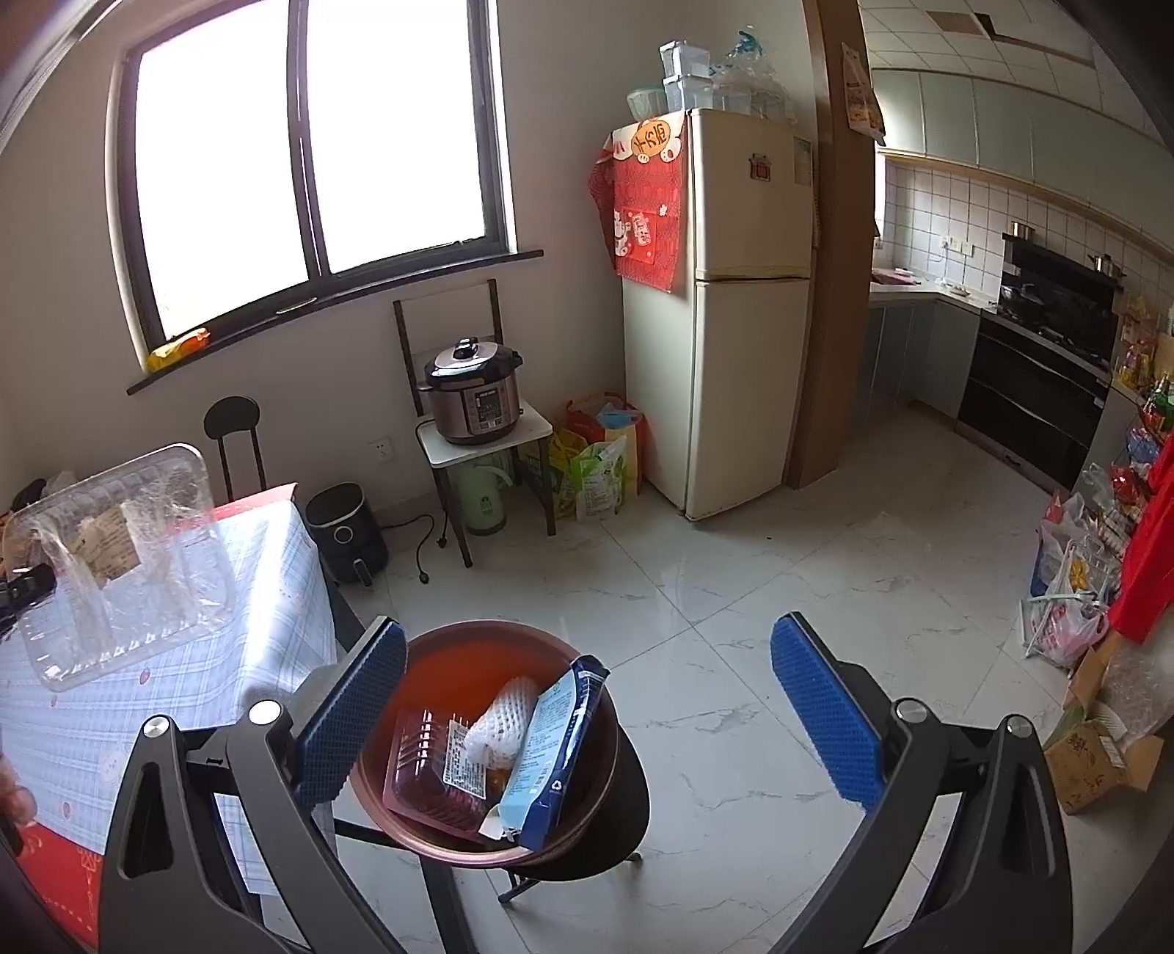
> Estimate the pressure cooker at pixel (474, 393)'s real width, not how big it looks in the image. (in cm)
Approx. 27 cm
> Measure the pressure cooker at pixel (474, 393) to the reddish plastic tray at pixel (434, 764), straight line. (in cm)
Approx. 102 cm
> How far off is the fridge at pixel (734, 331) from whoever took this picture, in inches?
Approx. 48 in
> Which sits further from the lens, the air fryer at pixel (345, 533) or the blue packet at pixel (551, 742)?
The air fryer
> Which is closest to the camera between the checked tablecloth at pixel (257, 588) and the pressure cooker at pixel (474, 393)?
The checked tablecloth
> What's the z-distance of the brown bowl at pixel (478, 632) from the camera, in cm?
Approx. 45 cm
